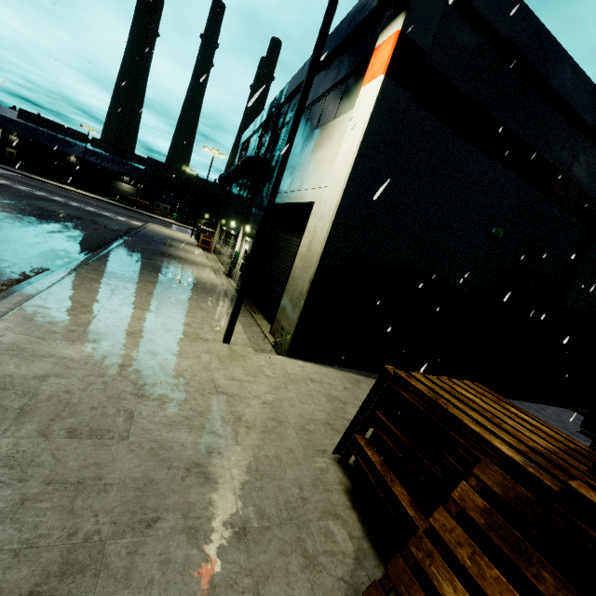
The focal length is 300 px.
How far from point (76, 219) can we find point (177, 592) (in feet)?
82.2

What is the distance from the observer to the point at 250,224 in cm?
1662

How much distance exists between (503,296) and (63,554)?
43.3 ft

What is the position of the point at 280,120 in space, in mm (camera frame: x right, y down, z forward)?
(-939, -9674, 16250)

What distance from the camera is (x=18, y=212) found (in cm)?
1639

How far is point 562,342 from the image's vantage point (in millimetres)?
13492

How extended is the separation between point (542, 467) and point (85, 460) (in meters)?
4.59

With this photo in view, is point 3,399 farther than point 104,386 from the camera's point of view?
No

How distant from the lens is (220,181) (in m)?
25.8

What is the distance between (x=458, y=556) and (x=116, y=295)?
9.11 meters

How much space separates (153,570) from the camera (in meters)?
2.52

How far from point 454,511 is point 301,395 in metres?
4.01

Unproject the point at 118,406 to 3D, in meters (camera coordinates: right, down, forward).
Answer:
(-2.56, 1.55, 4.25)

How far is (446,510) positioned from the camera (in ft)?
8.86

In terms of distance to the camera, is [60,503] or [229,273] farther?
[229,273]

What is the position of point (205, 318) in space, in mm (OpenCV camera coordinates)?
(-2854, 617, 9180)

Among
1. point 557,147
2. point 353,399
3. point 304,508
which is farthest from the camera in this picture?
point 557,147

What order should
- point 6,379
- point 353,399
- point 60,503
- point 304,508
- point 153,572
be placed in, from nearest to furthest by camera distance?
point 153,572
point 60,503
point 304,508
point 6,379
point 353,399

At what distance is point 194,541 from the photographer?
2852 millimetres

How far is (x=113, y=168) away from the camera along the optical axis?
57.7 metres

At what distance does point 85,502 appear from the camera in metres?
2.86

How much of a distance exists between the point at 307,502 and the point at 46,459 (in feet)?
9.75
